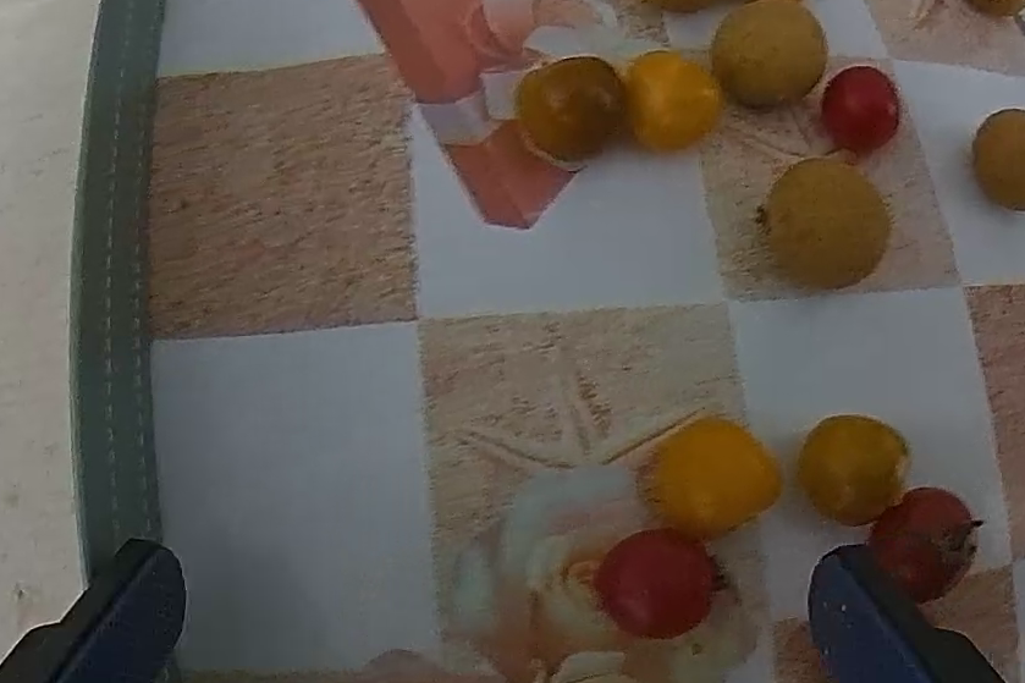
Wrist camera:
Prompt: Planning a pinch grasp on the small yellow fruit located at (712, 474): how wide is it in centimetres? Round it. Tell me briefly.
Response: roughly 2cm

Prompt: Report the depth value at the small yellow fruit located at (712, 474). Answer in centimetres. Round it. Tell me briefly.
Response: 13cm or so.

